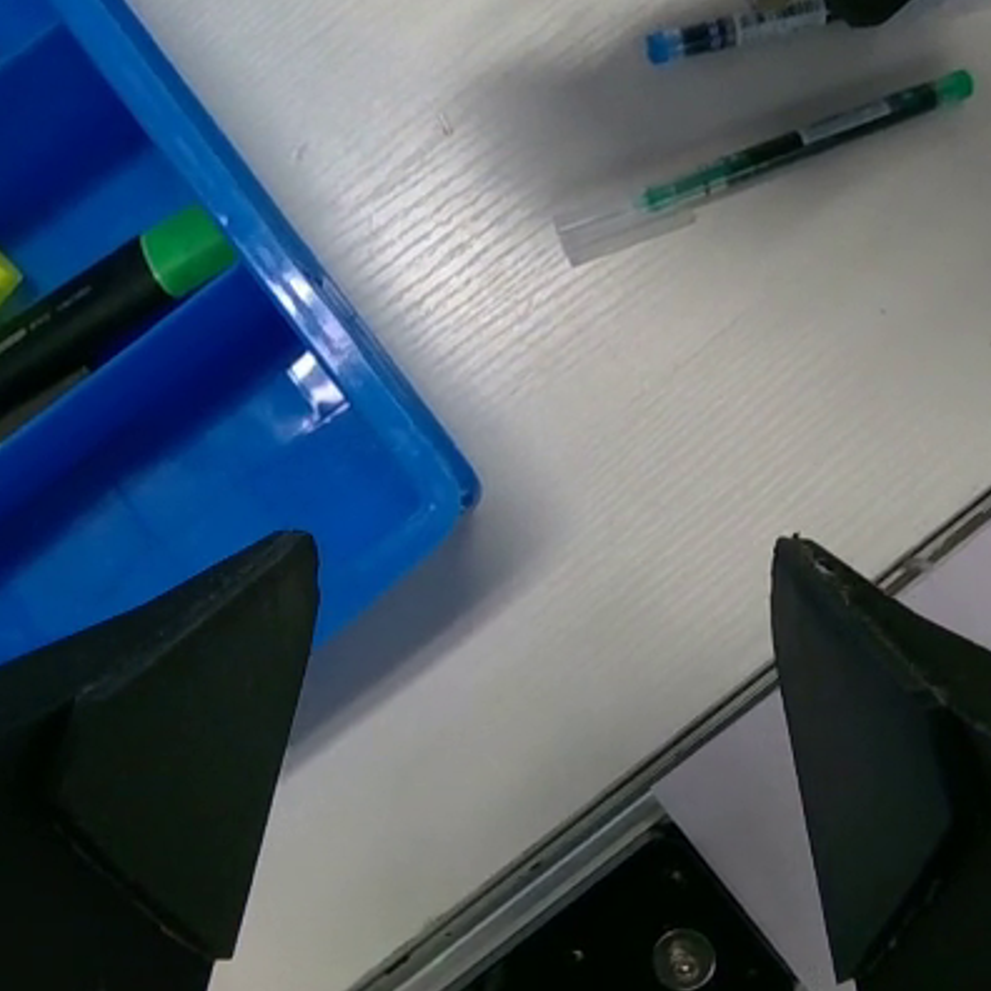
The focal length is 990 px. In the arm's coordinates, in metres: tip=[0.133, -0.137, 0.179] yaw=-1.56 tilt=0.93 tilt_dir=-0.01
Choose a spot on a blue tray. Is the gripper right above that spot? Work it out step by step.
Blue tray: at (256, 416)
Spot straight below the gripper: (550, 521)
Error right in the image ≈ -0.095 m
Error up in the image ≈ 0.034 m
Image right, in the arm's axes = (cos(yaw), sin(yaw)) = (cos(-1.56), sin(-1.56)) = (0.011, -1.000)
Image up, in the arm's axes = (-sin(yaw), cos(yaw)) = (1.000, 0.011)
Move = error right * image right + error up * image up = -0.095 * (0.011, -1.000) + 0.034 * (1.000, 0.011) = (0.033, 0.095) m
Target = tip + move = (0.133, -0.137) + (0.033, 0.095) = (0.166, -0.042) m
Distance to move = sqrt(0.033^2 + 0.095^2) = 0.101 m
Lined up (within 0.02 m)? 0.101 >= 0.02, so no
